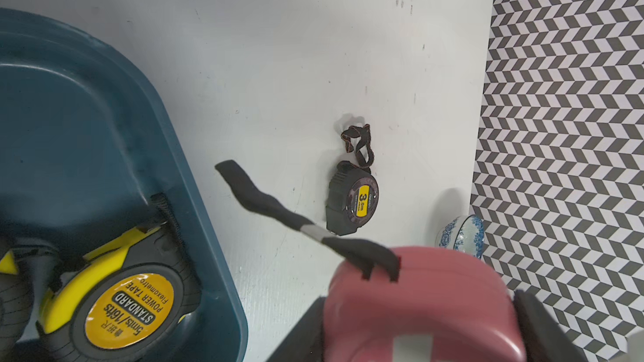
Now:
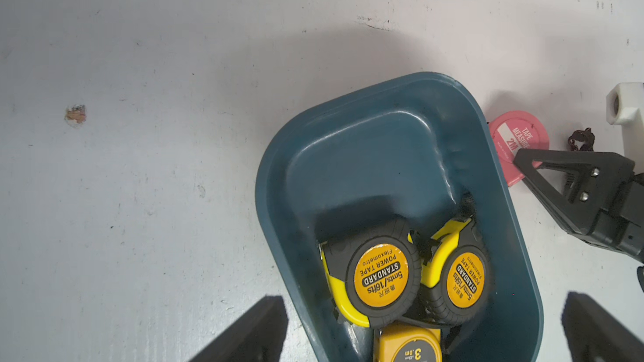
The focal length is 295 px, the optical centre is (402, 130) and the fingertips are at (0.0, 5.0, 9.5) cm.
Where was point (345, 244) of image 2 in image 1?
out of view
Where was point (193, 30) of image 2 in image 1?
out of view
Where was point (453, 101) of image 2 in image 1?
[115, 70]
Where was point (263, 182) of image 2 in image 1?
out of view
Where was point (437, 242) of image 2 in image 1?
[84, 265]
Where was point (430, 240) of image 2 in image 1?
[78, 260]
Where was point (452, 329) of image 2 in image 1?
out of view
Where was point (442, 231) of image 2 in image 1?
[109, 246]
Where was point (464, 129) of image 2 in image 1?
[144, 110]
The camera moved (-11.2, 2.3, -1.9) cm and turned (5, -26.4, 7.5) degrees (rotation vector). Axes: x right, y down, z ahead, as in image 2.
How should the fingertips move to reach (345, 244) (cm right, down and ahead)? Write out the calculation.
In image 1: out of view, so can't triangulate
Depth by eye ~ 20.5 cm
Right of the camera ~ -4.0 cm
Down from the camera ~ 7.5 cm
From the fingertips = (right, down, depth) - fingertips = (-4.0, 7.5, 20.5) - (0.0, 5.0, 9.5) = (-4.0, 2.5, 11.0) cm
Between the fingers? no
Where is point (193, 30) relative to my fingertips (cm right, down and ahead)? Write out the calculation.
In image 1: out of view, so can't triangulate
Depth by eye ~ 21.2 cm
Right of the camera ~ -15.2 cm
Down from the camera ~ -6.8 cm
From the fingertips = (right, down, depth) - fingertips = (-15.2, -6.8, 21.2) - (0.0, 5.0, 9.5) = (-15.2, -11.8, 11.7) cm
Between the fingers? no
